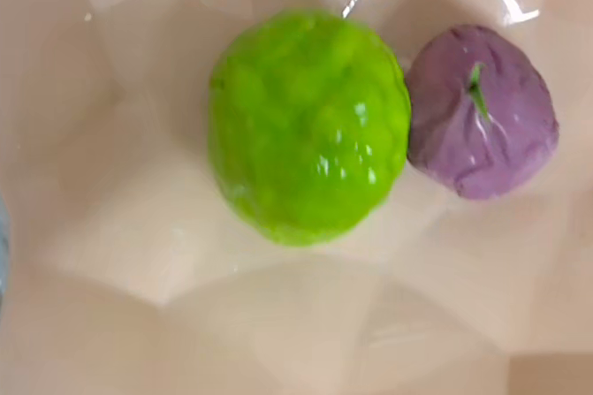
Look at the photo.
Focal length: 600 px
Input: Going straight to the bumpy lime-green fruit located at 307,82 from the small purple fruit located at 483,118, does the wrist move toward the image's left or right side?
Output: left
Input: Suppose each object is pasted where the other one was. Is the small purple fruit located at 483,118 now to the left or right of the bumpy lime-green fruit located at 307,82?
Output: left
